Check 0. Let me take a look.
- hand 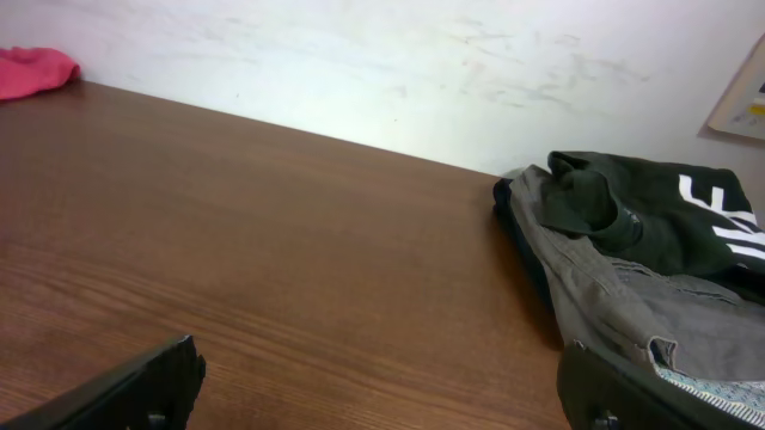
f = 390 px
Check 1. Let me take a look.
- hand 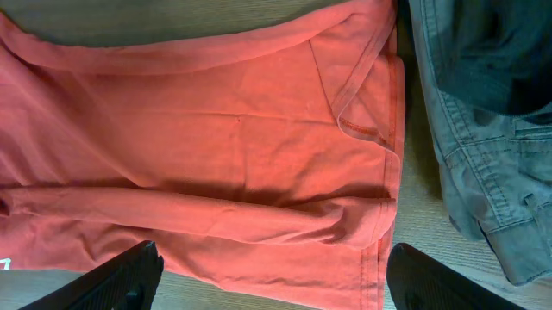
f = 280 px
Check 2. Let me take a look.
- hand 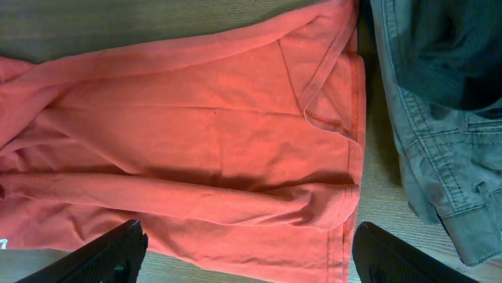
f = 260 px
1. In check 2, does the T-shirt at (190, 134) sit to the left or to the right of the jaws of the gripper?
left
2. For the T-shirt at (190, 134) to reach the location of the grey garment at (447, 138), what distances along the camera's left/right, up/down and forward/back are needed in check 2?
right by 8.9 in, then down by 0.2 in, then back by 4.5 in
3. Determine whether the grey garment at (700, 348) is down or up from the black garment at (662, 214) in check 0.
down
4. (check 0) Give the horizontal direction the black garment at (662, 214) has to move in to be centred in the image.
left
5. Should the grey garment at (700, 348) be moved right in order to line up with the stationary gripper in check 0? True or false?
false
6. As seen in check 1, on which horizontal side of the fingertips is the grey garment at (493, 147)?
right
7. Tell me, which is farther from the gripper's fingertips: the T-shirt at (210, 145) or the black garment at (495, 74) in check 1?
the T-shirt
